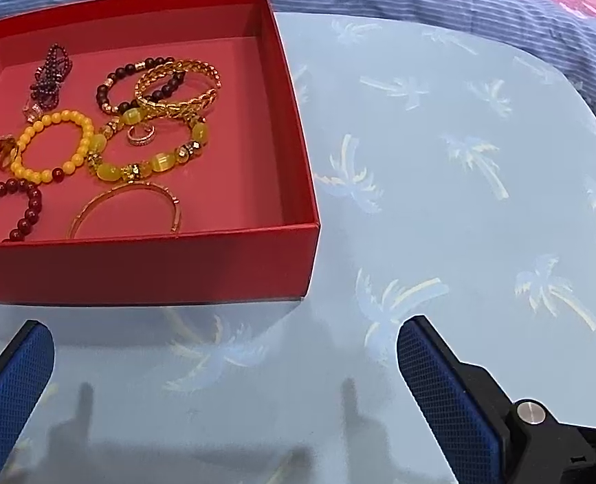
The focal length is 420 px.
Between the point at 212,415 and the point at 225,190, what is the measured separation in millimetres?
113

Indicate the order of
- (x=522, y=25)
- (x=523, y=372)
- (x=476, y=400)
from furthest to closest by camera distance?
(x=522, y=25), (x=523, y=372), (x=476, y=400)

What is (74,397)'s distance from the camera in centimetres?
14.9

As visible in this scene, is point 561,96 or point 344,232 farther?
point 561,96

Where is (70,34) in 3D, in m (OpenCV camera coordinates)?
(-0.180, -0.168, 0.279)

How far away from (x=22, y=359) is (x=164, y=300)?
0.092 metres

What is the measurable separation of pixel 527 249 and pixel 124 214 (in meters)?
0.214

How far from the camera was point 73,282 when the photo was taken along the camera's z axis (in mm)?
154

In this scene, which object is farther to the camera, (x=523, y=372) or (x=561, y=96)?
(x=561, y=96)

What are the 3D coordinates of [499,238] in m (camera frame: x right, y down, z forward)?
(0.109, 0.000, 0.211)

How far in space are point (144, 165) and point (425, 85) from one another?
20.5cm

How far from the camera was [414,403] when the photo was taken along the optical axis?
16.1 centimetres

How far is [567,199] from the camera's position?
0.765ft

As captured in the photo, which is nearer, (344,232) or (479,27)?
(344,232)

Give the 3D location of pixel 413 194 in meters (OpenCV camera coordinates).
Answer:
(0.063, -0.025, 0.225)

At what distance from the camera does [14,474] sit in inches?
4.95

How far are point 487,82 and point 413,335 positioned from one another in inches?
10.78

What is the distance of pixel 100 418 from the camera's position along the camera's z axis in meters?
0.146

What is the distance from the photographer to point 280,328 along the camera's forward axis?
0.580 feet

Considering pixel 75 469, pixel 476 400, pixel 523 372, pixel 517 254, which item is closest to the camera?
pixel 476 400

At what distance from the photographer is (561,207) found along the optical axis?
0.749 ft

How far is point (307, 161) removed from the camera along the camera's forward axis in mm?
162

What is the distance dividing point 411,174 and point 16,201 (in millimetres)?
226
